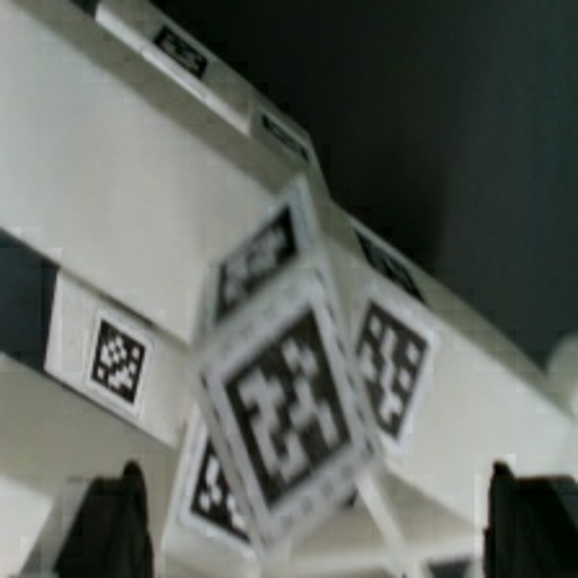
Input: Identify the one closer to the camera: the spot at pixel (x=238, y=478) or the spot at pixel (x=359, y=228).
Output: The spot at pixel (x=238, y=478).
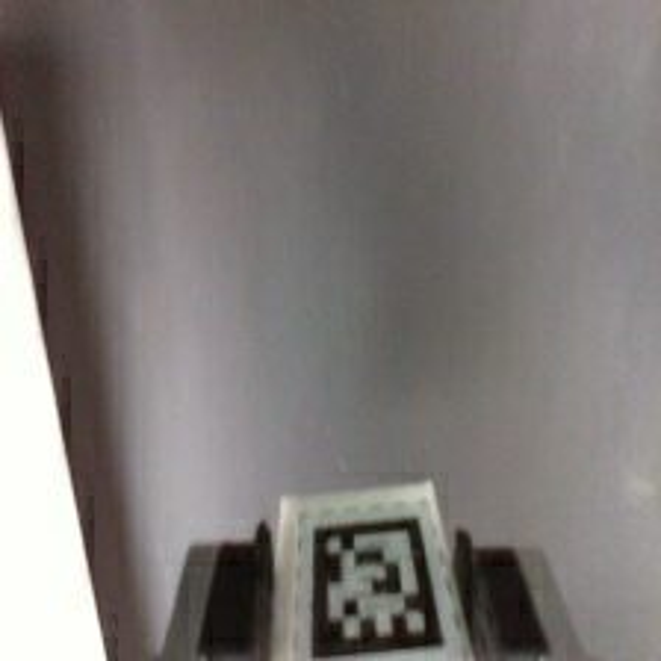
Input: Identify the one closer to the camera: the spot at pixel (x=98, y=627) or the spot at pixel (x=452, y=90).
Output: The spot at pixel (x=452, y=90).
